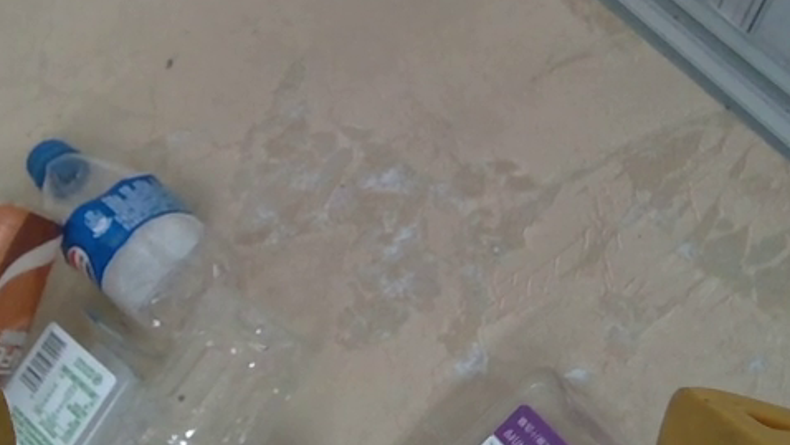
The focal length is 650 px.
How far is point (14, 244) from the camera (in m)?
0.300
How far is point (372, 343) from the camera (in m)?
0.319
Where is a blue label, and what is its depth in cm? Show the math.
Pixel: (99, 224)
Opposite edges: (70, 261), (161, 185)
Apparent span = sqrt((161 - 70)**2 + (261 - 185)**2) = 119 px
Real span ~ 6.1 cm
Distance from the camera = focal length * real span / apparent span = 650 * 6.1 / 119 = 33.3 cm
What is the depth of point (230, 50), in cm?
41.1
